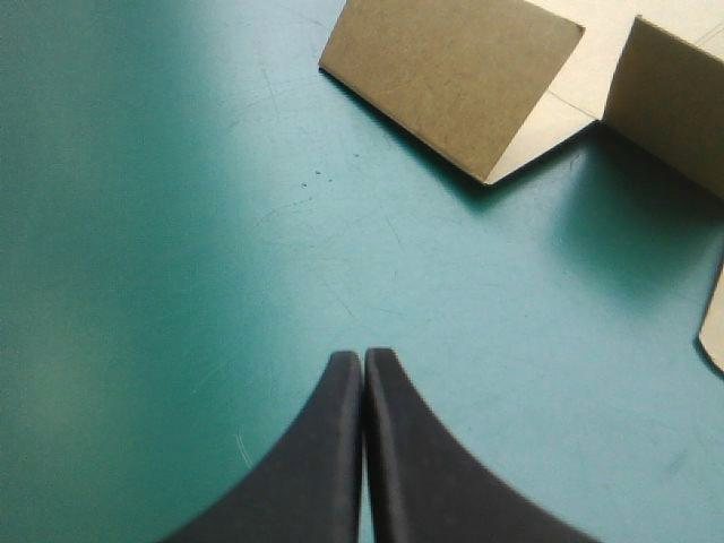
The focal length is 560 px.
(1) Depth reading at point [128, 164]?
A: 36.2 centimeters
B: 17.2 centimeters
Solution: A
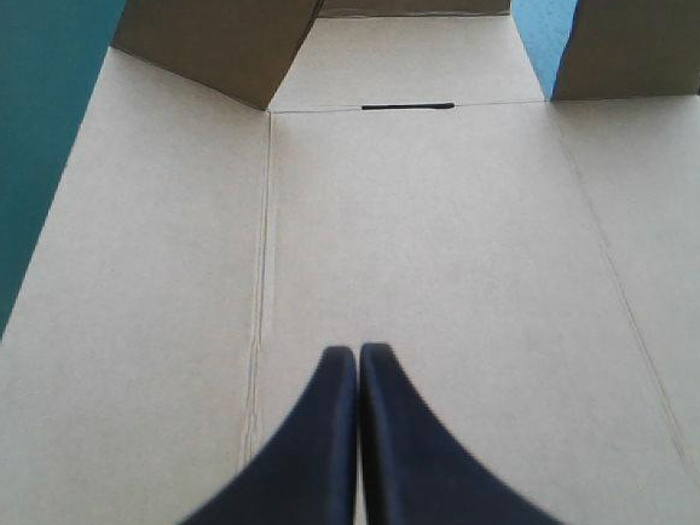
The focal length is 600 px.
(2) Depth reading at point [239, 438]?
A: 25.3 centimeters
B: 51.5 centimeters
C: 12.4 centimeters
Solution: A
